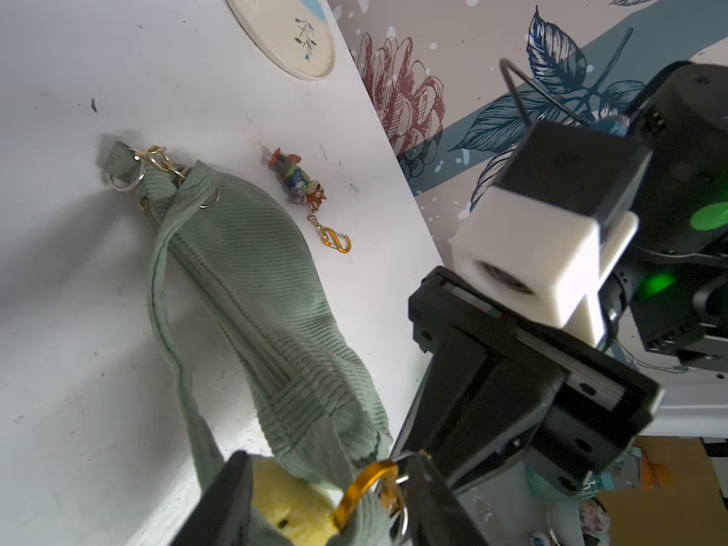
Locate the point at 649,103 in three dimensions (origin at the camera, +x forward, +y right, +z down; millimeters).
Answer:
(157, 119, -67)

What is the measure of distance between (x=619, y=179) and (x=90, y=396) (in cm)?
27.1

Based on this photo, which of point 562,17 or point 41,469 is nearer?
point 41,469

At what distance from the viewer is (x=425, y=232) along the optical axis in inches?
26.54

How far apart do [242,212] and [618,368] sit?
249mm

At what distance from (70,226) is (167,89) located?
0.155 metres

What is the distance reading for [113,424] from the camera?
203 millimetres

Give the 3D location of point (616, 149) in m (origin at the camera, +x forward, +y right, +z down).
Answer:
(0.096, 0.065, -0.030)

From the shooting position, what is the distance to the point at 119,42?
0.271m

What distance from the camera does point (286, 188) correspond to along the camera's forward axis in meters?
0.392

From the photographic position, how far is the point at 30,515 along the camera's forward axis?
0.165m

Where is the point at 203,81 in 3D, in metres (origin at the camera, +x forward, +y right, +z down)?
(0.332, -0.162, -0.180)

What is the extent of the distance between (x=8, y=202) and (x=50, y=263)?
0.131 feet

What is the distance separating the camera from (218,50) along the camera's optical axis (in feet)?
1.179

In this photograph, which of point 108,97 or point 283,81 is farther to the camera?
point 283,81

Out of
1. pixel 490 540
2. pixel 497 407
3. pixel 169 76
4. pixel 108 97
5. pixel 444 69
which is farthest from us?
pixel 444 69

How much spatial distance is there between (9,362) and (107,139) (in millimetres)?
158

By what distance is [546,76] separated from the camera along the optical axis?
582 mm

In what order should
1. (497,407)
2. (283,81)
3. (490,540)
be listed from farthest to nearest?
1. (490,540)
2. (283,81)
3. (497,407)

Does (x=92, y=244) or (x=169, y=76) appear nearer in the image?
(x=92, y=244)

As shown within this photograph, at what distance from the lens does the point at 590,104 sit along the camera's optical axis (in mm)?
574

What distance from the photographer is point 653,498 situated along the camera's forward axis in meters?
0.739

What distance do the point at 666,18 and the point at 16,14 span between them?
2.375 ft
